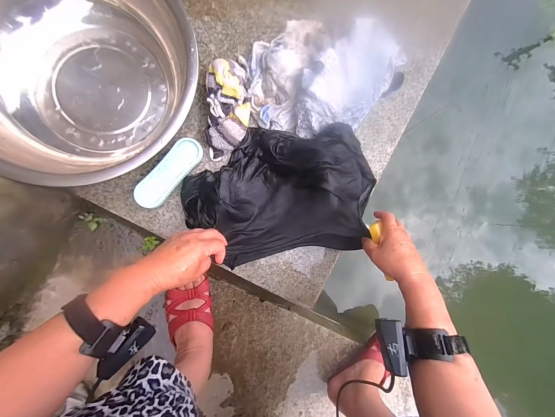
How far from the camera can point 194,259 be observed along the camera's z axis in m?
0.342

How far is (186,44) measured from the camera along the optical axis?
379mm

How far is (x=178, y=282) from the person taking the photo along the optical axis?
330 millimetres

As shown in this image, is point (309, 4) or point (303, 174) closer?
point (303, 174)

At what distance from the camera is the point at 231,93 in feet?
1.371

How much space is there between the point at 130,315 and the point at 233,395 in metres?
0.429

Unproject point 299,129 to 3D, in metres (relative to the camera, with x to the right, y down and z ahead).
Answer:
(0.046, -0.165, 0.491)

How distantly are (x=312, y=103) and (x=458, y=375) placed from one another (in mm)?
455

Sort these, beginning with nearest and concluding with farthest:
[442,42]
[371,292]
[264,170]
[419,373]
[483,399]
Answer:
[483,399], [419,373], [264,170], [442,42], [371,292]

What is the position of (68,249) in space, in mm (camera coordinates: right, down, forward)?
(-430, 85, 481)

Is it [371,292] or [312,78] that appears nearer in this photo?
[312,78]

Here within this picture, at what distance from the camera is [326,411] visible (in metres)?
0.606

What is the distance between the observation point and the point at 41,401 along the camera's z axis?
0.731ft

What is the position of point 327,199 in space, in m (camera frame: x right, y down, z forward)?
(0.099, -0.018, 0.465)

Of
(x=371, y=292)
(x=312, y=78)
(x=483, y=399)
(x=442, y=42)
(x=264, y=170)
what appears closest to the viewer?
(x=483, y=399)

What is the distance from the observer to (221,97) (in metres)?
0.419

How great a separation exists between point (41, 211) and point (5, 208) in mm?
62

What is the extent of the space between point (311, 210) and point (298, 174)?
0.260 ft

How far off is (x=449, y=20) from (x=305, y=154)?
1.682 ft

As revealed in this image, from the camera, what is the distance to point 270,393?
579 mm

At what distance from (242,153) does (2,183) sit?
1.156 feet

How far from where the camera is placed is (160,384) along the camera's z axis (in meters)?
0.292

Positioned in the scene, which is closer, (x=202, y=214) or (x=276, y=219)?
(x=202, y=214)
